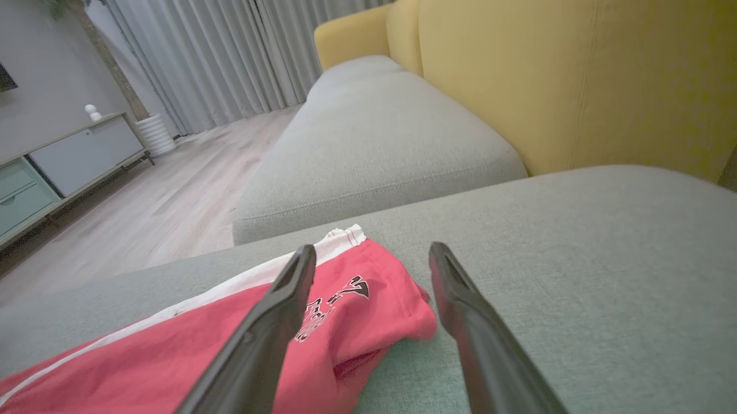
i need the depth for point (300,286)
(in m) -> Estimated at 0.088 m.
How far away does point (231,189) sit from the point where this was shot (m)? -> Approximately 1.571 m.
What depth would a depth sensor at the camera report for point (454,14) (m)? -> 0.751 m.
Which of point (415,213) or point (491,279) is the shorter distance from the camera? -> Point (491,279).
In this picture, how far from the camera is point (130,279) (m)? -> About 0.352 m from the camera.
I need the actual distance from point (130,279) to point (231,189), not the on-screen one. (in m) -> Straight line: 1.335 m.
What's the distance from my viewpoint to point (388,104) (m)? -> Somewhere near 0.776 m.
how far point (491,279) from point (388,104)
(in m) -> I'd say 0.676 m.
